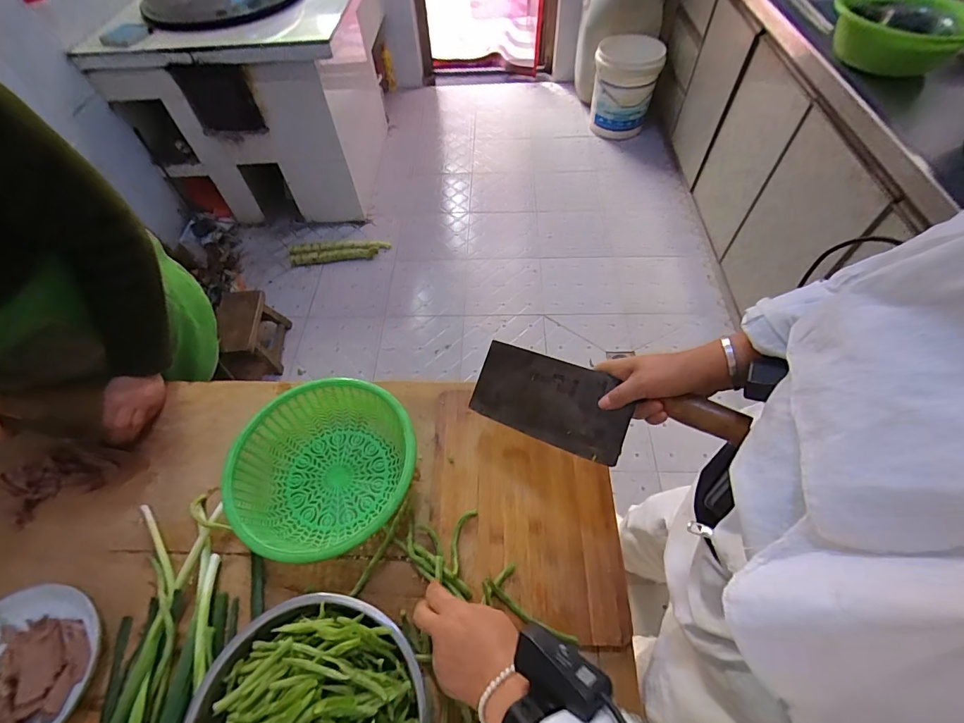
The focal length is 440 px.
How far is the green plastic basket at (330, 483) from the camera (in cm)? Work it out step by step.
Edges: (222, 471), (415, 471)
Physical span ~ 25.2 cm
Span in the image = 415 - 222 = 193 px
Distance from the camera = focal length * physical span / span in the image = 440 * 25.2 / 193 = 57.5 cm
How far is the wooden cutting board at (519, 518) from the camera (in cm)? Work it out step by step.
Edges: (442, 395), (627, 648)
Physical span ~ 40.3 cm
Span in the image = sqrt((627 - 442)**2 + (648 - 395)**2) = 313 px
Distance from the camera = focal length * physical span / span in the image = 440 * 40.3 / 313 = 56.7 cm
